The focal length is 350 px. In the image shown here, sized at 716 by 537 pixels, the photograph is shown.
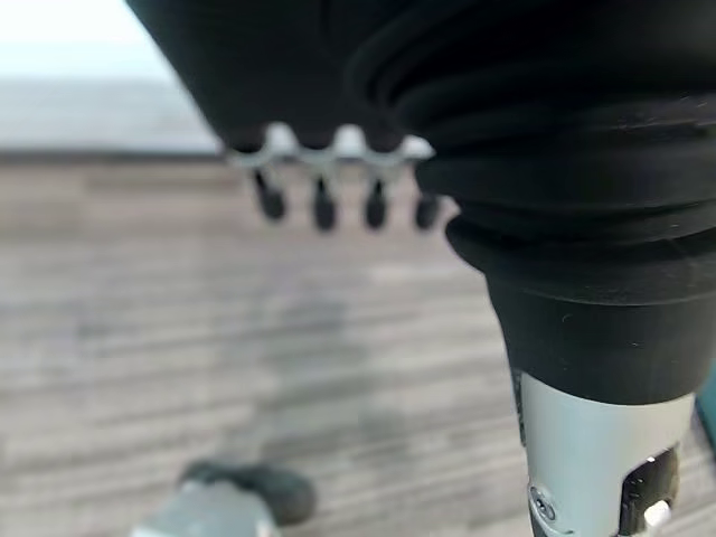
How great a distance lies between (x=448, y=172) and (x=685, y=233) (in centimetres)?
5.1

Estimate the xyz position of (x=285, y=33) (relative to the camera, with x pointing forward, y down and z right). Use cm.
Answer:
(8.2, -6.0, -1.9)

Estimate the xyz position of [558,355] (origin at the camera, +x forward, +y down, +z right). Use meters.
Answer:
(0.098, 0.019, 0.054)

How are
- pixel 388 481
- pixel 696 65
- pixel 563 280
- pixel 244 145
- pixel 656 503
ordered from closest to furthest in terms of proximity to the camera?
pixel 696 65
pixel 563 280
pixel 656 503
pixel 244 145
pixel 388 481

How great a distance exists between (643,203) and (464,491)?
0.61 meters

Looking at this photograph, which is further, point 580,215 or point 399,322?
point 399,322

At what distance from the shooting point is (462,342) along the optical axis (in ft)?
2.10

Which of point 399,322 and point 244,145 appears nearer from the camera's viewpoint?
point 244,145

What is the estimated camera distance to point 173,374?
1.765 ft

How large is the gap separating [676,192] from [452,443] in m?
0.59

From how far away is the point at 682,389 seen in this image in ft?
0.34

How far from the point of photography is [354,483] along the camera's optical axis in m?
0.53

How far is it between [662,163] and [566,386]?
0.06 m

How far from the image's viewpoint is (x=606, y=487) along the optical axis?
108 millimetres

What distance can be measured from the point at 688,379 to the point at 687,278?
51 millimetres

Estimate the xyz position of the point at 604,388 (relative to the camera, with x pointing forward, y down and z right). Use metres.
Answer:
(0.095, 0.027, 0.064)

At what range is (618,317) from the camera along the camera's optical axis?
0.09 m

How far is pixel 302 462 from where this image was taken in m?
0.53

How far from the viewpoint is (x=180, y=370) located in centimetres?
54.1

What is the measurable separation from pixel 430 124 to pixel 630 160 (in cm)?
4.1

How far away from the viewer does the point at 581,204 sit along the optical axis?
0.07m

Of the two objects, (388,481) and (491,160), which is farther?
(388,481)

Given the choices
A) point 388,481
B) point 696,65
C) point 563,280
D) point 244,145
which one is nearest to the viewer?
point 696,65
